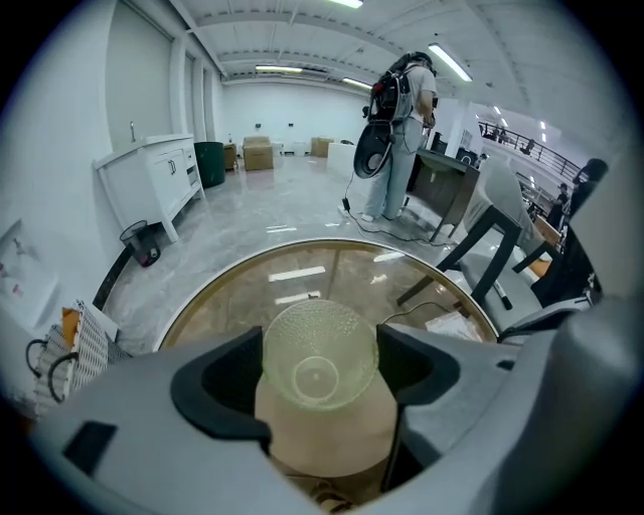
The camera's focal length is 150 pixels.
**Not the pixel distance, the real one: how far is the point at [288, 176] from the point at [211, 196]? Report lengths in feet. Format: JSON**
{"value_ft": 4}

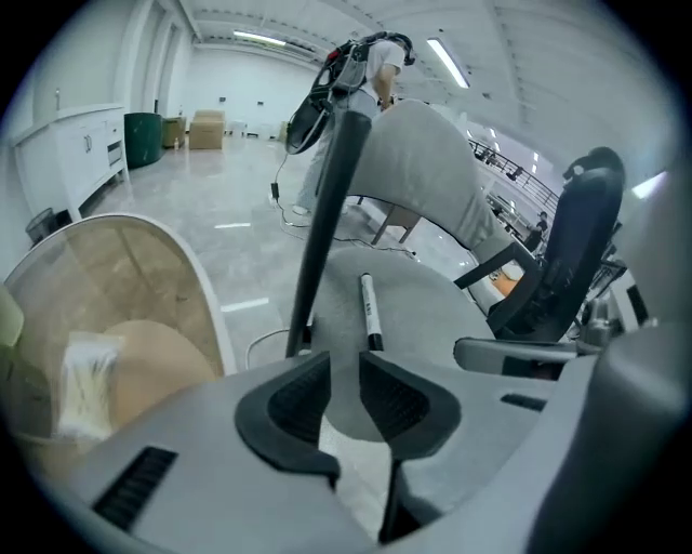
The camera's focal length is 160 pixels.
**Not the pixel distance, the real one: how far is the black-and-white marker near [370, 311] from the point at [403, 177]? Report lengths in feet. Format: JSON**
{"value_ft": 1}

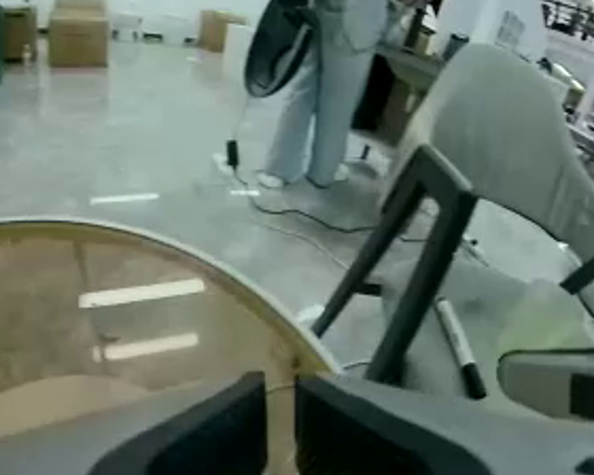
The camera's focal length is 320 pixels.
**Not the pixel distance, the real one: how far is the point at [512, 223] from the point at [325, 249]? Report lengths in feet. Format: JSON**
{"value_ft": 5}

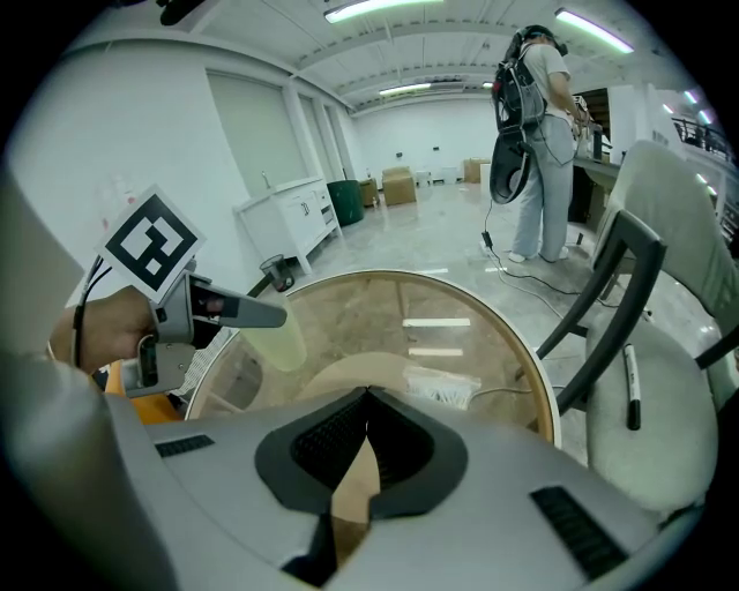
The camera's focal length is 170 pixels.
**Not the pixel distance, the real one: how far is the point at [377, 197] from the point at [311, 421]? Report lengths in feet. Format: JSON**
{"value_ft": 13}

